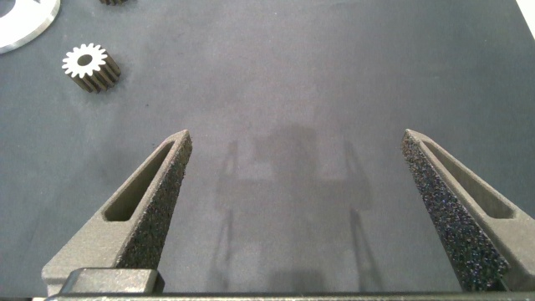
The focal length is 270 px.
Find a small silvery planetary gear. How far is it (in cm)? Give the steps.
Pixel: (89, 66)
Endpoints: (75, 81), (108, 55)
Size in pixels = sqrt((108 - 75)**2 + (81 - 55)**2) = 42 px
True size ~ 4.0 cm
Depth = focal length * true size / size in pixels = 270 * 4.0 / 42 = 25.7 cm
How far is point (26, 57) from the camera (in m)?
0.298
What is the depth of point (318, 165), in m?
0.242
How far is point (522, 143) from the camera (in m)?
0.248
